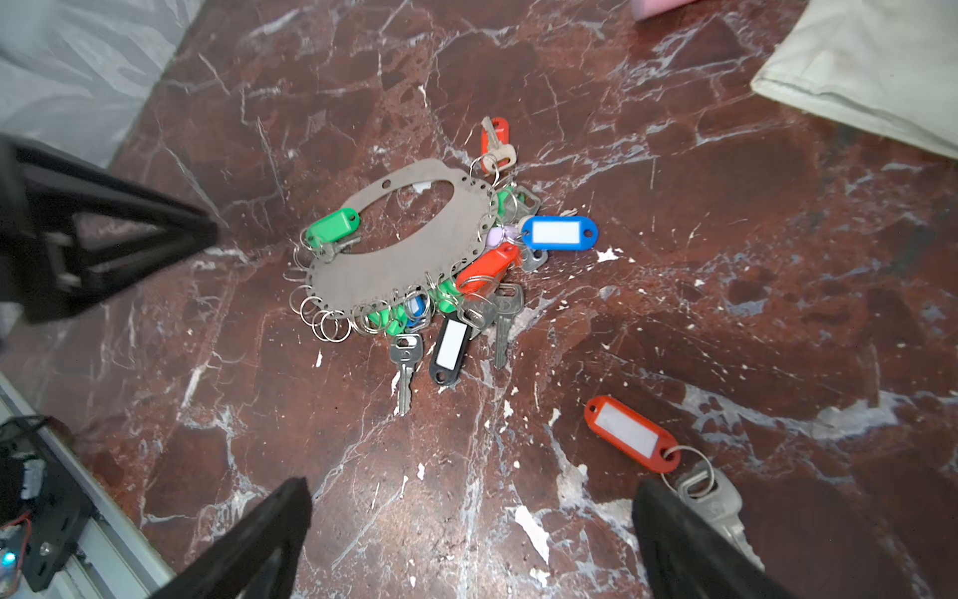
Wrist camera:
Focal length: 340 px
<question>The black tag located at x=449, y=345 and the blue tag located at x=560, y=233, which one is more close to the robot fingers?</question>
<answer>black tag</answer>
<question>sideways offset the red tag located at x=489, y=267 vs gripper
Answer in centimetres. Leave out the unit. Positive means right.</question>
<answer>+1.8</answer>
<question>How much approach distance remains between the fingertips and the red tag located at x=489, y=267? Answer in centimetres. Leave out the unit.</question>
<answer>14.7</answer>
<question>Depth of the loose key located at x=710, y=500 from the viewer? Answer in centimetres. Leave out the unit.</question>
<answer>16.5</answer>
<question>How far must the end effector travel sideways and vertically to aim directly at the loose key located at x=710, y=500? Answer in centimetres. Leave out the unit. Count right and up as positive.</question>
<answer>[+12.1, -6.8]</answer>
